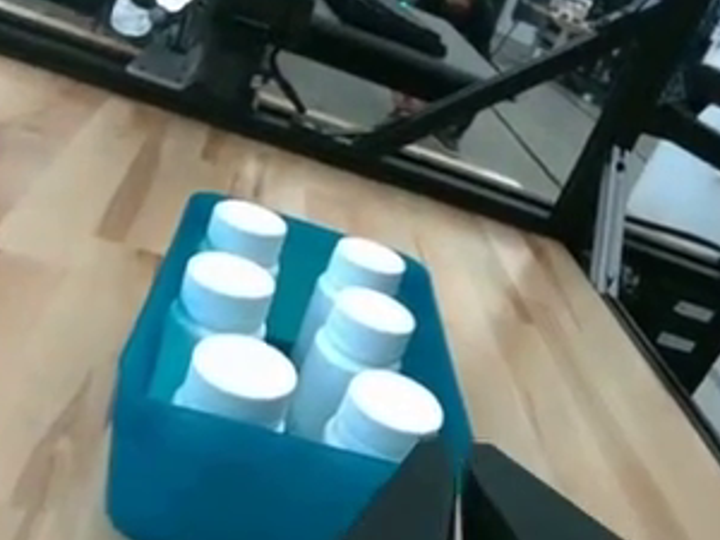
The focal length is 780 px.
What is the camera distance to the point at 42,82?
1.809 feet

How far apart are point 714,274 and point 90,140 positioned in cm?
62.8

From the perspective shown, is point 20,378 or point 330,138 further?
point 330,138

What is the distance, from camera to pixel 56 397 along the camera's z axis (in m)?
0.263

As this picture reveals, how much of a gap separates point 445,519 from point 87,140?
45.8cm

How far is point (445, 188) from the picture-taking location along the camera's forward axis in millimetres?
675

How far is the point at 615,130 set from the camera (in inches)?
28.54

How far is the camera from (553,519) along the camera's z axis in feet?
0.252

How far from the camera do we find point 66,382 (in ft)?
0.891

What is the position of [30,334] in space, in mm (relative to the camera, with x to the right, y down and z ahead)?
(-121, 24, 289)

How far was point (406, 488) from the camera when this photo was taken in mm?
85

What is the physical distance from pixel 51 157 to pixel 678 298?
0.640 metres

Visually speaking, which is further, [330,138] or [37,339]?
[330,138]

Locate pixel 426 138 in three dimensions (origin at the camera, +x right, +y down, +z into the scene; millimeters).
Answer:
(60, -116, 705)

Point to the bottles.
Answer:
(368,330)

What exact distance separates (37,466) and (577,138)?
652 millimetres

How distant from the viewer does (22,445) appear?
23.9 cm

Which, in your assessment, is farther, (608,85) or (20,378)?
(608,85)

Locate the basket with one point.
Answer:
(214,478)
